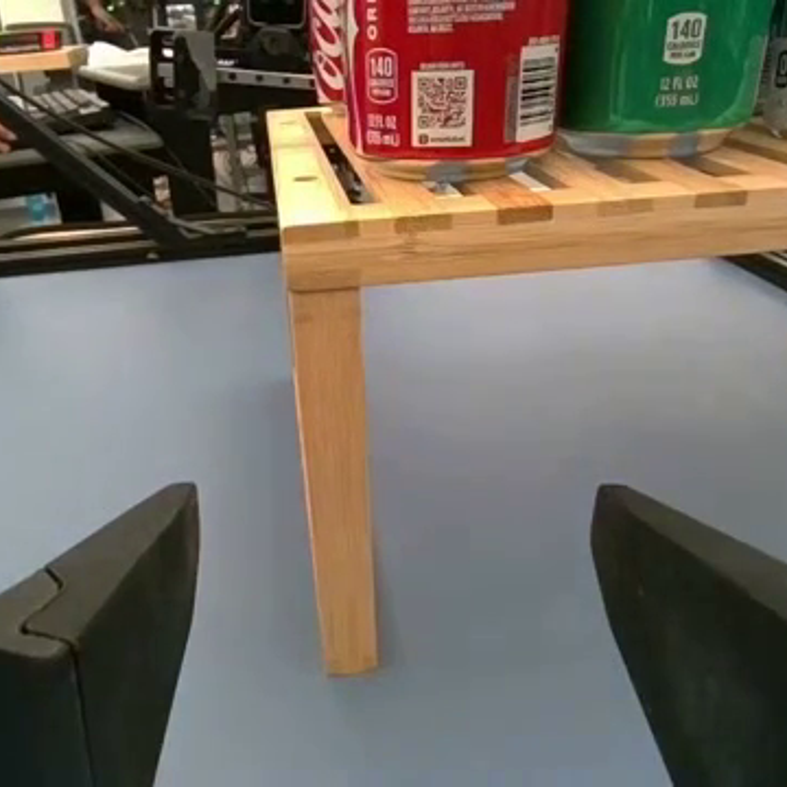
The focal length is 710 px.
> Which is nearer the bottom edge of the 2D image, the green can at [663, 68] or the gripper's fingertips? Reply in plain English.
The gripper's fingertips are nearer the bottom of the 2D image than the green can at [663, 68].
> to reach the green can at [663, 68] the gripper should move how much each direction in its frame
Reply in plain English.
In the tool frame, the green can at [663, 68] is offset from the fingertips by 85 millimeters to the right, 74 millimeters up and 133 millimeters forward.
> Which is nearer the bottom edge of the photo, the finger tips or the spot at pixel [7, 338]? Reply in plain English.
The finger tips are nearer the bottom of the photo than the spot at pixel [7, 338].
